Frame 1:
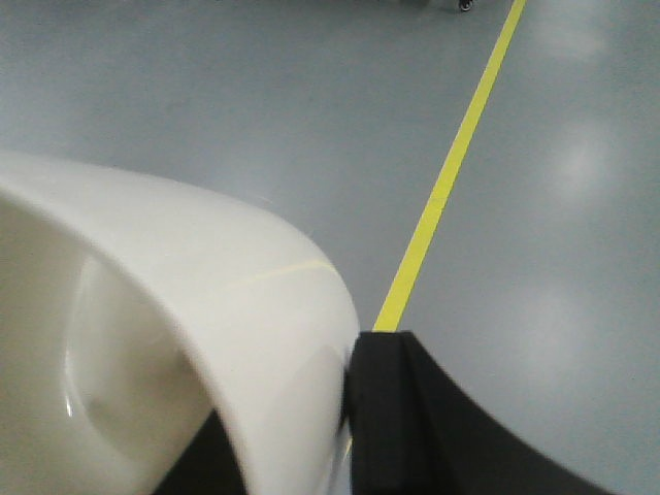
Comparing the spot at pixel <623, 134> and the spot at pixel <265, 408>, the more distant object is the spot at pixel <623, 134>.
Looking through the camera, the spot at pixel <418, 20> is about 240 cm away.
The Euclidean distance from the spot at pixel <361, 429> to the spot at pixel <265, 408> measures 2 cm.
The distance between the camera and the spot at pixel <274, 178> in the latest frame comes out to 169 cm.
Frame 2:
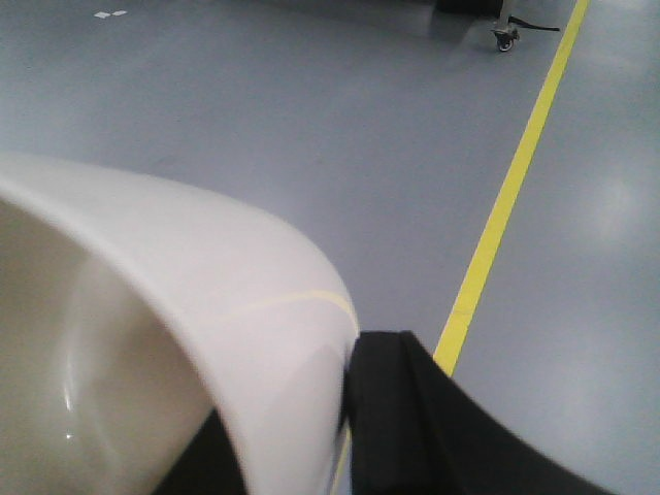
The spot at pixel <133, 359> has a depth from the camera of 16 cm.
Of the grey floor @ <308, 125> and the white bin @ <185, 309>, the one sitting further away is the grey floor.
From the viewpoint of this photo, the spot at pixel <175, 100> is 193 cm away.
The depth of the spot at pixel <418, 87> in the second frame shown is 199 cm.
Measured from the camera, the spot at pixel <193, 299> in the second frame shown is 9 cm away.
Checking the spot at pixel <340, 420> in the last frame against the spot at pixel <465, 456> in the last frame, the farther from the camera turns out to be the spot at pixel <340, 420> in the last frame.
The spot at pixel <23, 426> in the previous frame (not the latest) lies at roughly 15 cm from the camera.
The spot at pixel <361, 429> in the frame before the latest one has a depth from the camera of 9 cm.
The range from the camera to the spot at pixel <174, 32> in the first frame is 234 cm.
